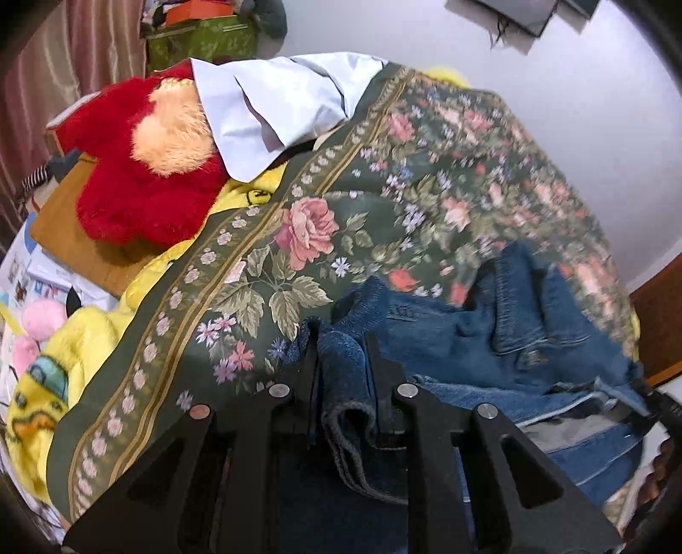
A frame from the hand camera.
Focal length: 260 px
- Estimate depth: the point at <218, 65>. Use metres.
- 0.252 metres
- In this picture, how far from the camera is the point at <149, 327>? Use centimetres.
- 12.8 centimetres
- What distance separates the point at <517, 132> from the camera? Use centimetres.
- 40.7 centimetres
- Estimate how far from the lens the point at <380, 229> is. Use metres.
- 0.213 metres
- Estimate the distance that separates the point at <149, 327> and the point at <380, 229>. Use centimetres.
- 18.7 centimetres
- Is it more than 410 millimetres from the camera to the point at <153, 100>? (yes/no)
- no
